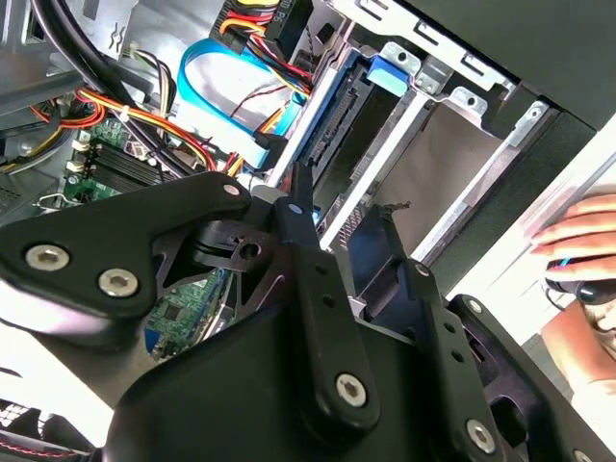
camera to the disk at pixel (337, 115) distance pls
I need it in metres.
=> around 0.173 metres
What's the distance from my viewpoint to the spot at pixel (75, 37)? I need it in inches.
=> around 7.4 inches
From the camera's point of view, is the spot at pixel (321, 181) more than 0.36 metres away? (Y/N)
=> N
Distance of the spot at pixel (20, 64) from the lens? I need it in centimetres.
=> around 20.8 centimetres
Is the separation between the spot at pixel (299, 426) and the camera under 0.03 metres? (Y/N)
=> N
